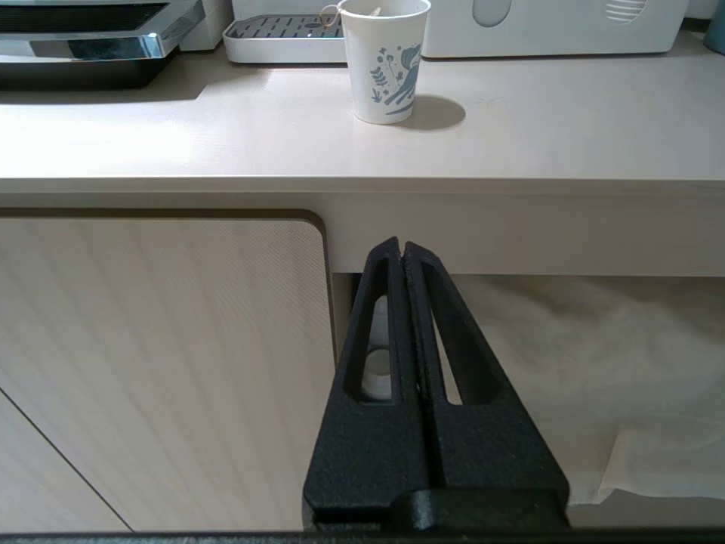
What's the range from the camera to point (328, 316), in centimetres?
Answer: ~47.3 cm
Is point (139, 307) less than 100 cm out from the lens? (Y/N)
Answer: Y
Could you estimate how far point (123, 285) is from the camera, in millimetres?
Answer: ~457 mm
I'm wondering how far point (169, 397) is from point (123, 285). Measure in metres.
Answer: ~0.185 m
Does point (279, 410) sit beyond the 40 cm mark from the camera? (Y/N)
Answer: Y
